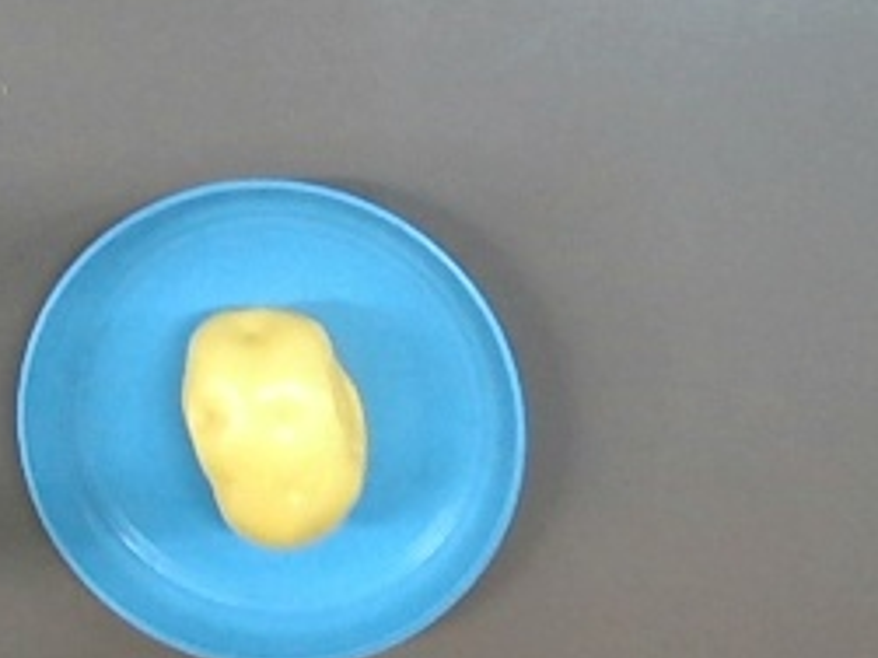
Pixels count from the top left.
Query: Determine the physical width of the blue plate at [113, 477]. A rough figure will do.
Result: About 20 centimetres.
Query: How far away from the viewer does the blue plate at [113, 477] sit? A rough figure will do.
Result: About 54 centimetres.
